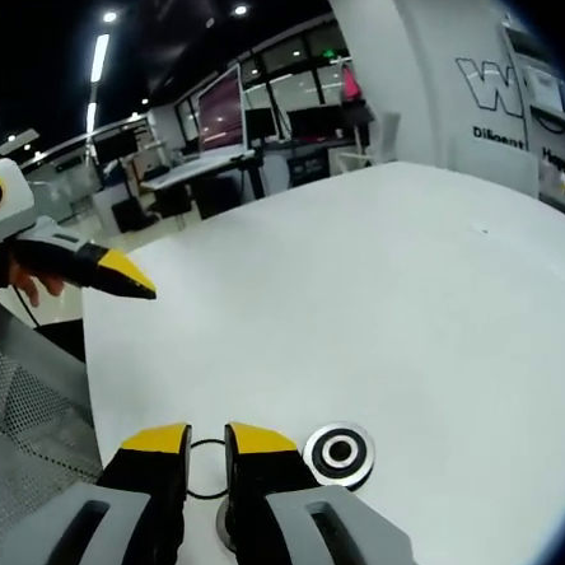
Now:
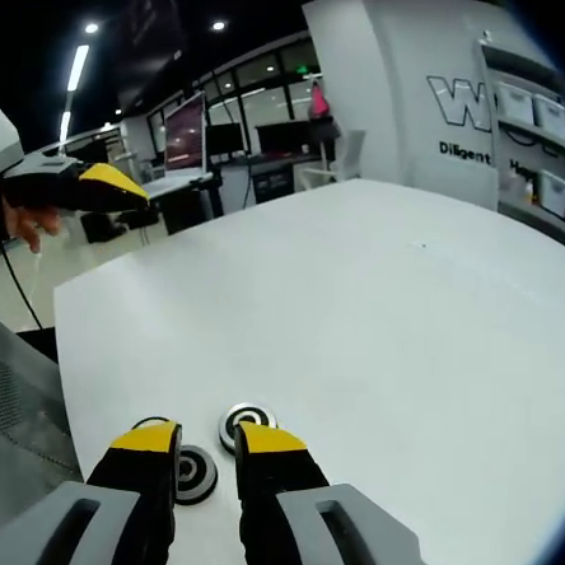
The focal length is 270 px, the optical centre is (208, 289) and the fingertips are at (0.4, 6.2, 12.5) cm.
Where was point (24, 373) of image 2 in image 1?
[45, 376]
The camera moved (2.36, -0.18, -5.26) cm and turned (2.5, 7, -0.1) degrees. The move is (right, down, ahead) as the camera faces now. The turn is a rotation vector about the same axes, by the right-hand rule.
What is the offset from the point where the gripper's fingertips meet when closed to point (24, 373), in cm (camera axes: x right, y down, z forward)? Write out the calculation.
In image 1: (45, 376)
Lens distortion: too large to triangulate
Depth by eye ≈ 26.2 cm
Right of the camera ≈ -22.3 cm
Down from the camera ≈ 10.2 cm
Offset = (right, down, depth) − fingertips = (-22.3, 10.2, 26.2) − (0.4, 6.2, 12.5) = (-22.7, 4.0, 13.7) cm
Between the fingers? no
